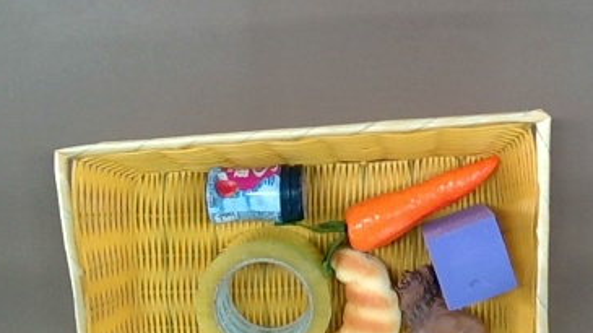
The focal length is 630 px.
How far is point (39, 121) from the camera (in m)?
0.553
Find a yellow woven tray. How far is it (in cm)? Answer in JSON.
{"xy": [142, 239], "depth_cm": 56.3}
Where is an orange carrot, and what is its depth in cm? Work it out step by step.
Location: (377, 221)
Endpoints: (346, 233), (484, 181)
Apparent size = √((484 − 346)² + (233 − 181)²) = 147 px
Real size ≈ 12.4 cm
Depth = focal length × real size ÷ apparent size = 630 × 12.4 ÷ 147 = 53.1 cm
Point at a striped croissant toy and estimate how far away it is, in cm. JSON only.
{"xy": [369, 327], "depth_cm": 53.6}
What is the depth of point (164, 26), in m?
0.543
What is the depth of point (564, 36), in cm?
54.2
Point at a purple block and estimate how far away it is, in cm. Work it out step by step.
Location: (463, 239)
Endpoints: (455, 214), (483, 299)
Apparent size = √((483 − 455)² + (299 − 214)²) = 89 px
Real size ≈ 7.1 cm
Depth = focal length × real size ÷ apparent size = 630 × 7.1 ÷ 89 = 50.3 cm
